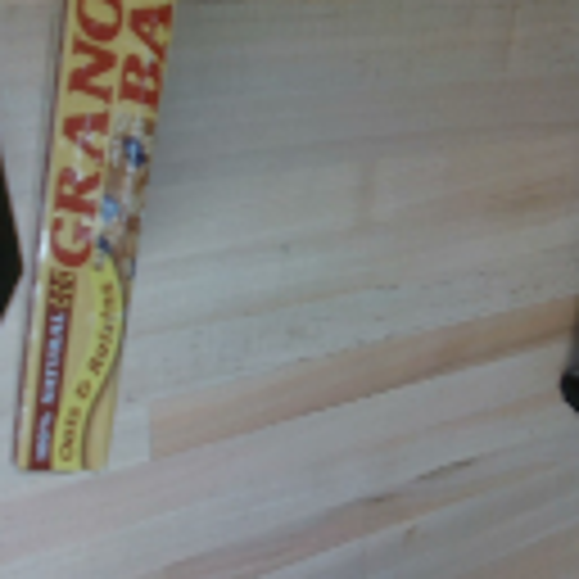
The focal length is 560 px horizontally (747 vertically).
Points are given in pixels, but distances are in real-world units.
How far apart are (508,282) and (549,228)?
4.7 centimetres

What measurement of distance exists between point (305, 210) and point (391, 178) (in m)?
0.07

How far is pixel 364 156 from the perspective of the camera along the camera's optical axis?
394 millimetres

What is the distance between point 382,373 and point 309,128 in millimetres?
168

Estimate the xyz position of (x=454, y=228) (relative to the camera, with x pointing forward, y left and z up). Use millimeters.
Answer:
(439, -129, 35)

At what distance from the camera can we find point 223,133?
1.162 ft

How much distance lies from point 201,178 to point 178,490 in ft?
0.59

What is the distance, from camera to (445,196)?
16.81 inches

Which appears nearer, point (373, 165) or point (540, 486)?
point (373, 165)

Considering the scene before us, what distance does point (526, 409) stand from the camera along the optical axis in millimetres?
535

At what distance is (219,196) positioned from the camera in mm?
365

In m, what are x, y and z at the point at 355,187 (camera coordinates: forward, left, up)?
(0.399, -0.046, 0.054)

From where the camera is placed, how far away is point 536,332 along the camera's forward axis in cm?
50.7

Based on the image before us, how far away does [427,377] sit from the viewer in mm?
476

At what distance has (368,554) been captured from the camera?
51.4 centimetres

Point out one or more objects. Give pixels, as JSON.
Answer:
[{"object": "granola bar box", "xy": [92, 228]}]
